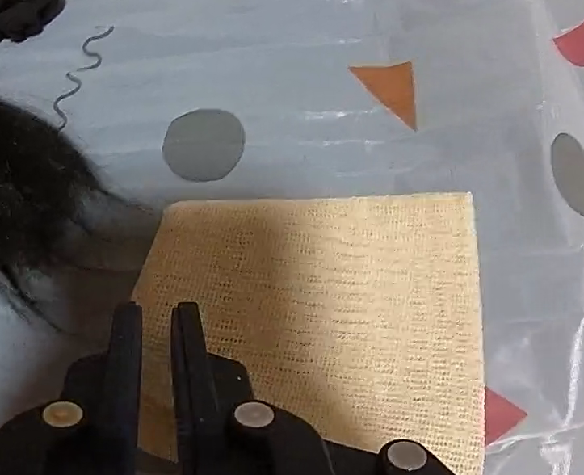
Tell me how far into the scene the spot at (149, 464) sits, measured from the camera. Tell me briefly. Somewhere near 14.1 cm.
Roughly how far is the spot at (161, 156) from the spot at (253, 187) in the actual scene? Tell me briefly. Just about 3.7 cm.
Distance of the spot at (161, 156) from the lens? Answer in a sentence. It's about 17.7 cm away.
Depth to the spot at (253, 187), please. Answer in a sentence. Its depth is about 17.1 cm.
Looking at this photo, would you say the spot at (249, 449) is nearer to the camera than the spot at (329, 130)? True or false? true
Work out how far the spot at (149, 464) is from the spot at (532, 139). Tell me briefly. Close to 16.8 cm.
